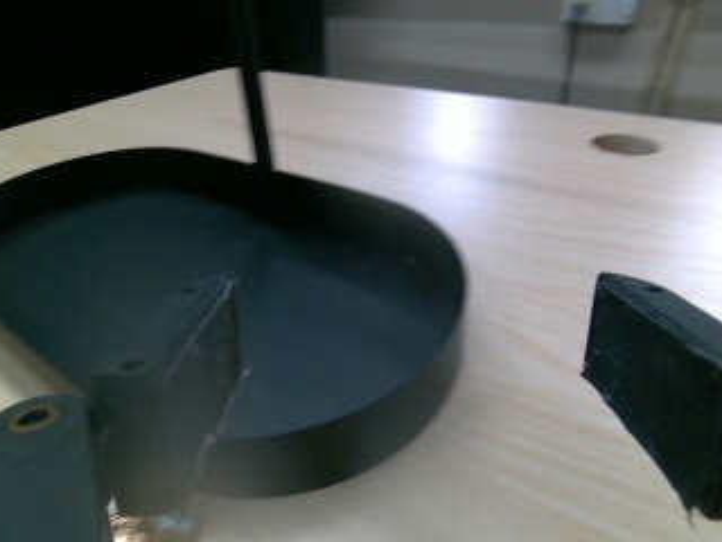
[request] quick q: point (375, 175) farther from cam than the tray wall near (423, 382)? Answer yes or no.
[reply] Yes
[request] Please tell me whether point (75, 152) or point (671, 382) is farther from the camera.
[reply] Of point (75, 152) and point (671, 382), the camera is farther from point (75, 152).
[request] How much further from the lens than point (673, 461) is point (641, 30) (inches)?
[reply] In this image, point (641, 30) is behind point (673, 461) by roughly 43.6 inches.
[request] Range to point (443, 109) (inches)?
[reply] The distance from the camera to point (443, 109) is 19.1 inches.
